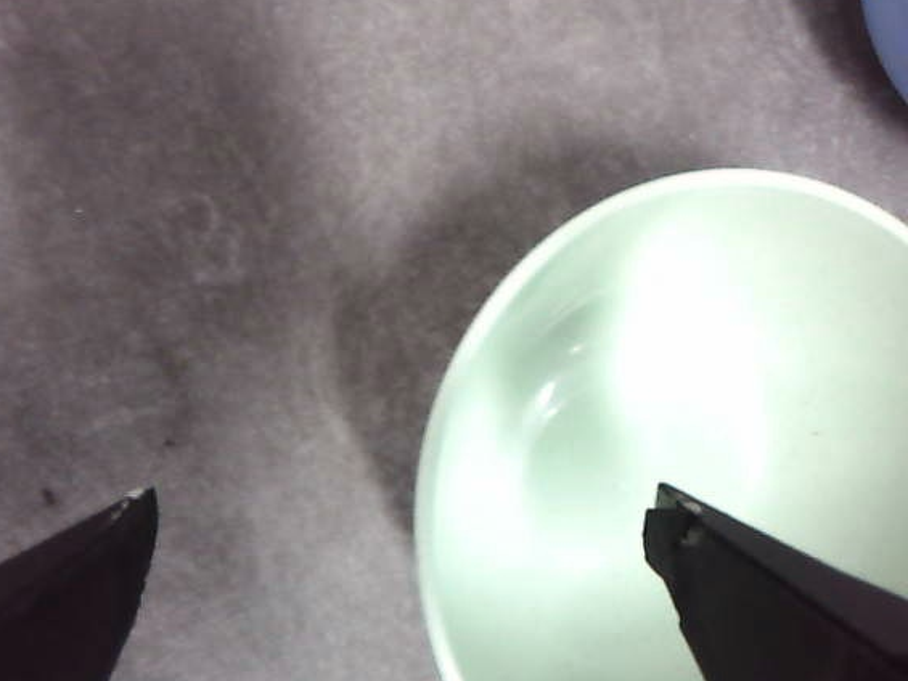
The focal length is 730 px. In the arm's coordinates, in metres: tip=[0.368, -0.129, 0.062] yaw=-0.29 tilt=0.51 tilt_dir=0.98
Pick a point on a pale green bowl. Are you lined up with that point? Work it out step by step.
Pale green bowl: pixel (703, 338)
Where the gripper would land: (403, 510)
Gap right in the picture: about 0.087 m
Gap up in the picture: about 0.041 m
Picture right, in the arm's axes = (cos(yaw), sin(yaw)) = (cos(-0.29), sin(-0.29)) = (0.958, -0.286)
Picture up, in the arm's axes = (-sin(yaw), cos(yaw)) = (0.286, 0.958)
Move = gap right * picture right + gap up * picture up = 0.087 * (0.958, -0.286) + 0.041 * (0.286, 0.958) = (0.095, 0.014) m
New position = tip + move = (0.368, -0.129) + (0.095, 0.014) = (0.463, -0.115) m
Distance to move = sqrt(0.095^2 + 0.014^2) = 0.096 m
Lined up (within 0.02 m)? 0.096 >= 0.02, so no
